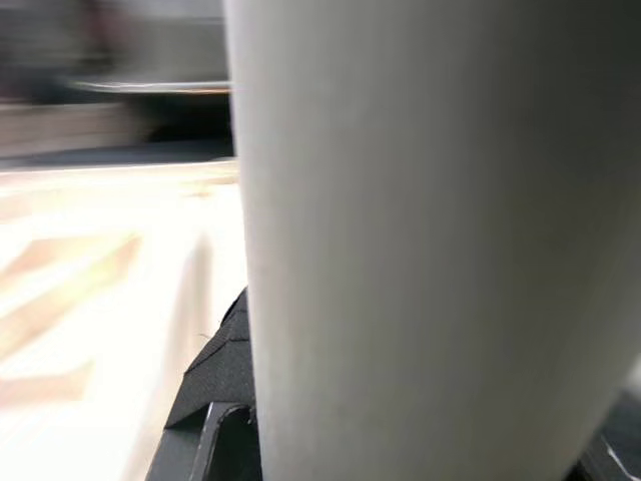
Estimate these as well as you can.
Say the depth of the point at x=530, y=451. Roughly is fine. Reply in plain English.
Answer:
0.06 metres, roughly.
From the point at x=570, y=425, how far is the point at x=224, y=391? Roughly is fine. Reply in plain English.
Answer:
Around 0.06 metres.
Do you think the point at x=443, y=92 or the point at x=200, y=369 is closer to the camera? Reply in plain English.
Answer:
The point at x=443, y=92 is nearer the lens.
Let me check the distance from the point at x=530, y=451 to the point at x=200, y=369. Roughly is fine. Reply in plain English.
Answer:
That's roughly 0.06 metres.
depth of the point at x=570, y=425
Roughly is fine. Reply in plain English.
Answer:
About 0.06 metres.
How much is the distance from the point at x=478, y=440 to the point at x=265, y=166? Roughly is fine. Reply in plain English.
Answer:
That's roughly 0.05 metres.
